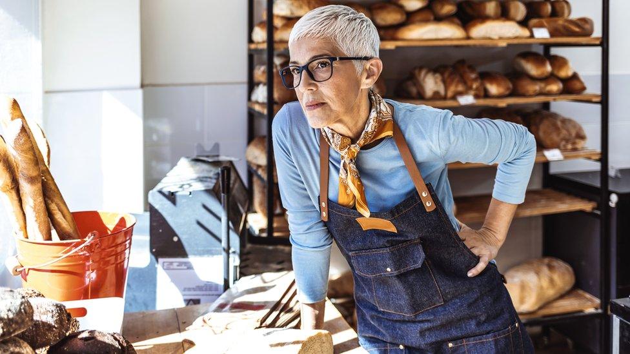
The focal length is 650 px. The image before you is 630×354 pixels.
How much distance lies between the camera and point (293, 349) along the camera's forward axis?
121 cm

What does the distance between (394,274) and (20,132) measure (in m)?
0.90

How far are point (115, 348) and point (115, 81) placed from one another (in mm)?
1835

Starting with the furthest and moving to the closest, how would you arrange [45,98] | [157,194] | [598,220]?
[598,220] → [45,98] → [157,194]

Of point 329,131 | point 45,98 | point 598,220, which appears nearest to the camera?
point 329,131

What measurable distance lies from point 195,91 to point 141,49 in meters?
0.33

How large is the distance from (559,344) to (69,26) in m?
3.17

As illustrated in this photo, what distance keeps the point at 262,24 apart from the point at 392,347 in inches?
75.9

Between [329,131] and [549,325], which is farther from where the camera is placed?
[549,325]

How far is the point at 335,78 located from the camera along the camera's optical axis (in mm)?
1394

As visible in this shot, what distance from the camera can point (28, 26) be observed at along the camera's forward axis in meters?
2.19

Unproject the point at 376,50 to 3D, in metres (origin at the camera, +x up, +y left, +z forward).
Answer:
(0.29, -0.14, 1.49)

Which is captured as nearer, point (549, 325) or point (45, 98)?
point (45, 98)

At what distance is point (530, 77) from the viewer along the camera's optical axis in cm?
346

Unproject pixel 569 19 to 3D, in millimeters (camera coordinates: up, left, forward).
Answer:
(837, -1348, 3434)

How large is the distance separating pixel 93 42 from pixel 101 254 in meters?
1.49

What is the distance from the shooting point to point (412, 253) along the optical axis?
160 cm

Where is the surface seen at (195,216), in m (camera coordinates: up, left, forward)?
(-0.12, 0.35, 1.90)

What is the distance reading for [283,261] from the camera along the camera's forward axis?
9.05ft

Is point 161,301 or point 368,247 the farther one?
point 161,301

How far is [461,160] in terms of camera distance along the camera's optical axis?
5.37ft

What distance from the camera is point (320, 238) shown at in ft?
5.38

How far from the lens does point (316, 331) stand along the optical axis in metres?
1.31
